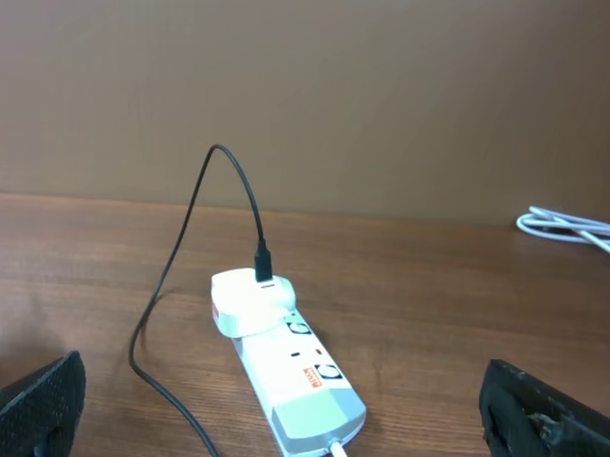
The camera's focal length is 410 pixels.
Q: Which sits in front relative to the camera, pixel [36, 273] or pixel [564, 62]?
A: Pixel [36, 273].
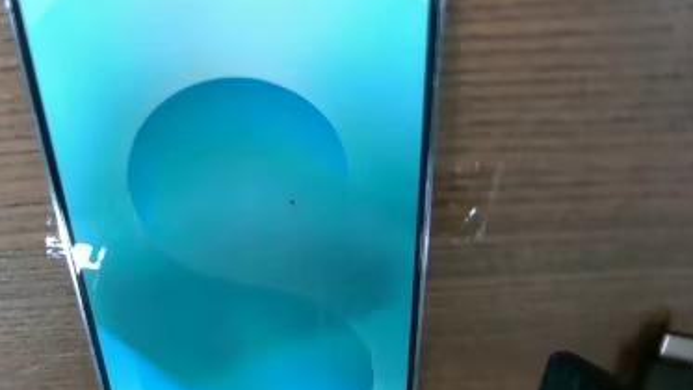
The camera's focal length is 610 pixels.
Q: Which sits in front relative to the camera, pixel [513, 314] or pixel [420, 234]?
A: Pixel [420, 234].
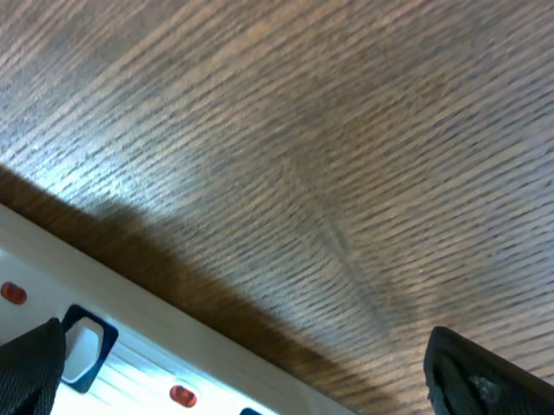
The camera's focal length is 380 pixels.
Q: Which sits in front relative to the camera, pixel [531, 113] or pixel [197, 273]?
A: Pixel [531, 113].
